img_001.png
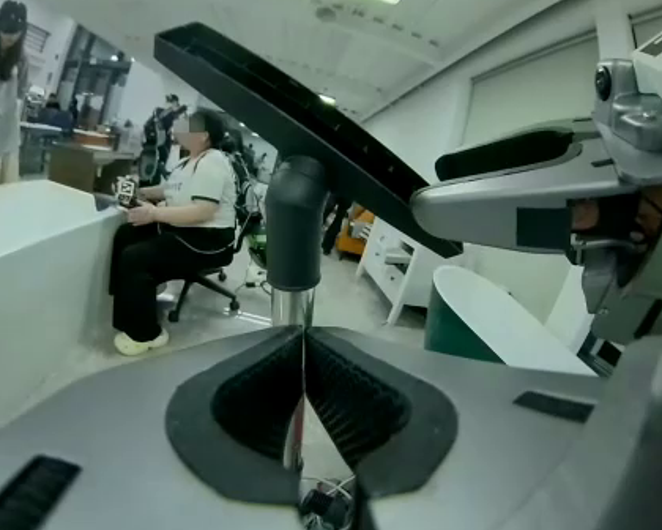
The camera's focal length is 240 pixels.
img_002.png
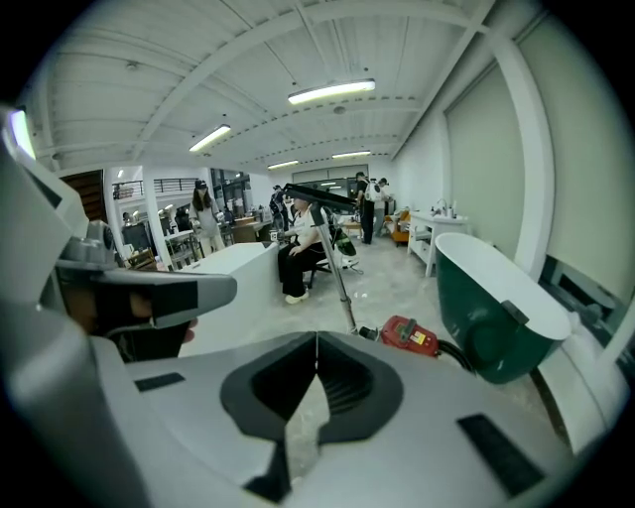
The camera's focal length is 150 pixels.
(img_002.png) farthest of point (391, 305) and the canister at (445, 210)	canister at (445, 210)
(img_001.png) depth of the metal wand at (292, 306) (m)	0.17
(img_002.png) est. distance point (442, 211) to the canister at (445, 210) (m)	0.13
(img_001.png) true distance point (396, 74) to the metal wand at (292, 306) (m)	4.35
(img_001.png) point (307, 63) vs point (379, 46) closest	point (379, 46)
